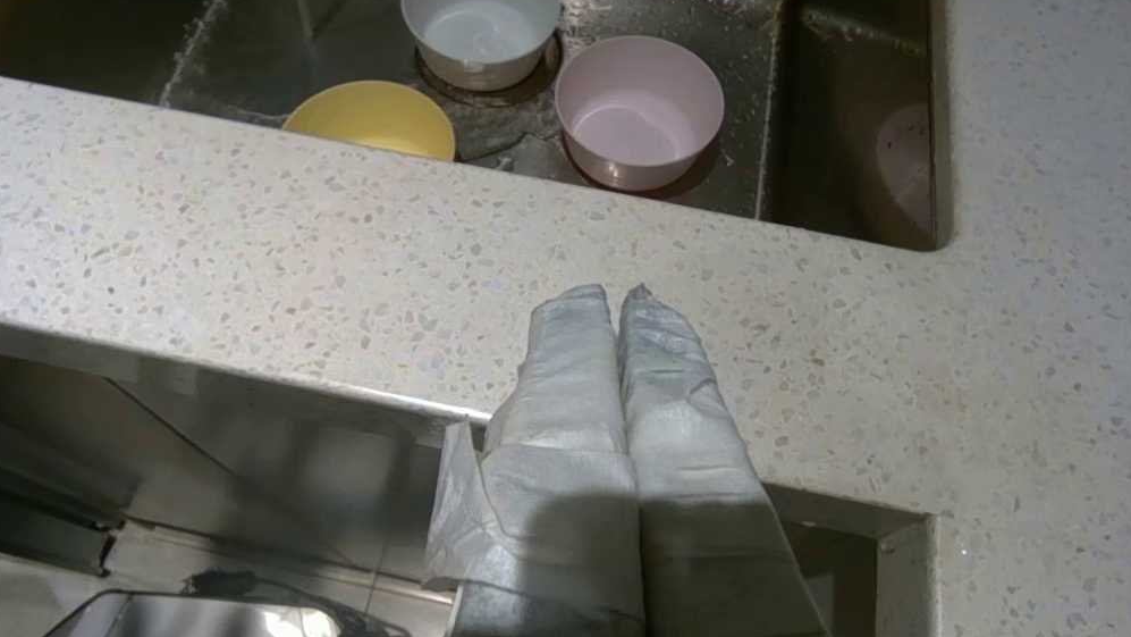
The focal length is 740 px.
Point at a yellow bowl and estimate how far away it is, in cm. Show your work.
Position in the image: (368, 111)
Endpoints: (306, 100), (452, 127)
Apparent size = sqrt((452 - 306)^2 + (127 - 100)^2) = 148 px
True size ≈ 10.8 cm
Distance from the camera = focal length * true size / apparent size = 740 * 10.8 / 148 = 54.0 cm
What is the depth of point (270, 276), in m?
0.258
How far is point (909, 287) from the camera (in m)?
0.264
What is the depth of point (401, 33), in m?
0.614
